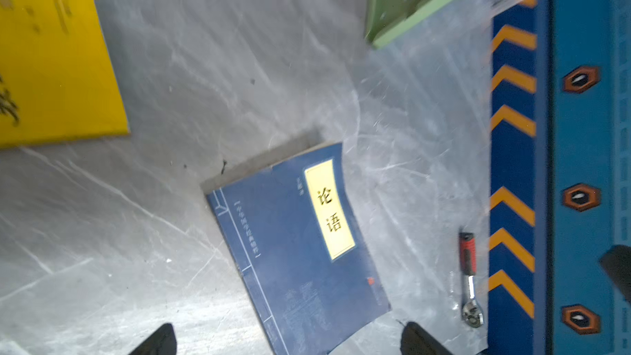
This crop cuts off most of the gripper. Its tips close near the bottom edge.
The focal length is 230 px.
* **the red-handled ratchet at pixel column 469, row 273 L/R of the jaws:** Right.
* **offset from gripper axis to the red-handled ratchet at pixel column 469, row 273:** Right 30.4 cm, then down 18.3 cm.
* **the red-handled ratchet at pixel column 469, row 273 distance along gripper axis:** 23.4 cm.
